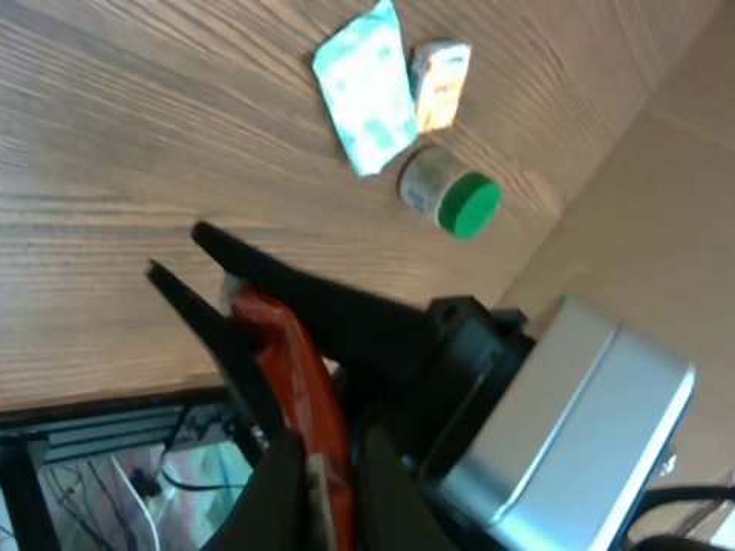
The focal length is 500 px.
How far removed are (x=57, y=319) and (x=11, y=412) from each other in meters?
0.096

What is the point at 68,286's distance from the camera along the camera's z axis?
0.341m

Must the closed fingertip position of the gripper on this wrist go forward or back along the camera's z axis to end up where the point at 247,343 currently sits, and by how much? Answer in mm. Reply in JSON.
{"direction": "forward", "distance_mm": 42}

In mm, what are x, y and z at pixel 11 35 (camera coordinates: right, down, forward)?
(-181, -122, 235)

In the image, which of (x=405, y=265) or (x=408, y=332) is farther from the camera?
(x=405, y=265)

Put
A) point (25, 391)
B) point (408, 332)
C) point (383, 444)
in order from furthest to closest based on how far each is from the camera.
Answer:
point (25, 391), point (408, 332), point (383, 444)

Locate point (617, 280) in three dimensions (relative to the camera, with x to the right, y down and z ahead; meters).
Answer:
(0.413, 0.009, 0.866)

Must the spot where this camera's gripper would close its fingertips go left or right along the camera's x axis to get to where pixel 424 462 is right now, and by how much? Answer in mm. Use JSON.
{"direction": "right", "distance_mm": 24}

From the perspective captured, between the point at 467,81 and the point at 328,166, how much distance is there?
177 millimetres

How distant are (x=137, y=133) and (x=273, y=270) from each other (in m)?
0.225

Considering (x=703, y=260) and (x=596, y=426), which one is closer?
(x=596, y=426)

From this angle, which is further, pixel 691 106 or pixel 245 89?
pixel 691 106

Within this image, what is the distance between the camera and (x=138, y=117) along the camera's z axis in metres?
0.304

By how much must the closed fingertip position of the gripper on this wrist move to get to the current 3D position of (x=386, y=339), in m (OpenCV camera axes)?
(0.015, -0.016, 0.044)

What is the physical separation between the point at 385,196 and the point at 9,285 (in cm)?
35.2

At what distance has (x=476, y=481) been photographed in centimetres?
7.9

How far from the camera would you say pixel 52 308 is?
343 mm

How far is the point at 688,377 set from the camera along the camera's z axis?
0.081 metres

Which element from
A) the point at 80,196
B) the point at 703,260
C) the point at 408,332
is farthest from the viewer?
the point at 703,260

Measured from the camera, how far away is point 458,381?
0.141 meters

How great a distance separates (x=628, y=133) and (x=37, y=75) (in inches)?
34.56

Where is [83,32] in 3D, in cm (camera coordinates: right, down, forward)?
(-15.5, -13.3, 25.7)

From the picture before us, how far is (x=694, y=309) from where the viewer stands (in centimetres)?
80.1

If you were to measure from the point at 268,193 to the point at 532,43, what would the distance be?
33.8 centimetres

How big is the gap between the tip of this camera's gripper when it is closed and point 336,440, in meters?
0.011

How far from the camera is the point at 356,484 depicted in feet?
0.233

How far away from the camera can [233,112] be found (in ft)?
1.147
